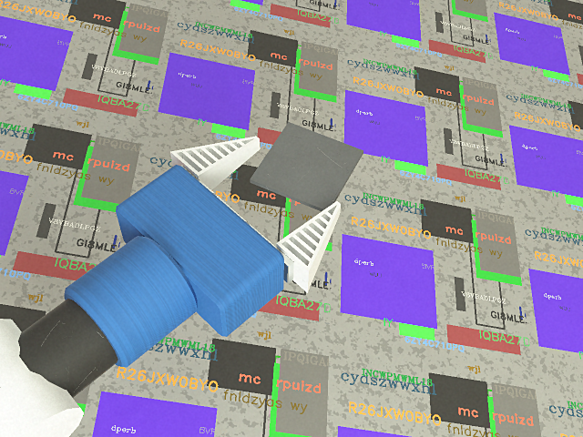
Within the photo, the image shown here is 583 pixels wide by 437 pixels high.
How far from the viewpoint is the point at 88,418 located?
64.9cm

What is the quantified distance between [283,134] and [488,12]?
53.3 centimetres

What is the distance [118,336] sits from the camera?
0.525 m

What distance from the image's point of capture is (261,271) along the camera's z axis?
0.552 meters

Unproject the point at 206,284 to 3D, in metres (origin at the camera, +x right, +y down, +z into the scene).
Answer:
(-0.056, 0.043, 0.544)

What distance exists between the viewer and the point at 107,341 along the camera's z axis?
52.9cm

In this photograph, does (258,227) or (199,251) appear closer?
(199,251)

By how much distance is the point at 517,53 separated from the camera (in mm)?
1036

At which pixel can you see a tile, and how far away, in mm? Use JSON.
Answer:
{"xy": [307, 167], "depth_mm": 630}

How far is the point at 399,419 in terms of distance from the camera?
2.336 ft

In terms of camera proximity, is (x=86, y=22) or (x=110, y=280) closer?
(x=110, y=280)

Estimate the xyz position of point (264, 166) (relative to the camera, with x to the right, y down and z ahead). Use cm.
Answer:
(-2.0, -4.0, 63.0)

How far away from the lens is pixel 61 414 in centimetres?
50.0

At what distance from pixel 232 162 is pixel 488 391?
319 mm

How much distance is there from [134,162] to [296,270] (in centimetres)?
28.6

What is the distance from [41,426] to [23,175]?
1.084ft

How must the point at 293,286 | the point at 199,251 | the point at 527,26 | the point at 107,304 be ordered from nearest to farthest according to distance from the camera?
the point at 107,304, the point at 199,251, the point at 293,286, the point at 527,26

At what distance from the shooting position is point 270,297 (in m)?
0.582
